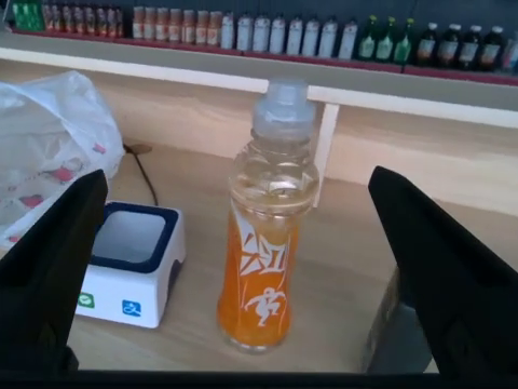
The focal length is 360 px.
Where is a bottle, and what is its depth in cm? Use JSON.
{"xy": [274, 177], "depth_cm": 22.4}
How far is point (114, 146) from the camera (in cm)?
47.0
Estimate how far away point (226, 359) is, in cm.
31.6
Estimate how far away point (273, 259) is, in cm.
25.6
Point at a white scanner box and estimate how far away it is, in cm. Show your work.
Pixel: (137, 253)
Endpoints: (119, 321), (151, 206)
Span in the image = √((151 − 119)² + (321 − 206)²) = 119 px
True span ≈ 12.2 cm
Depth = focal length × true span ÷ span in the image = 360 × 12.2 ÷ 119 = 36.9 cm
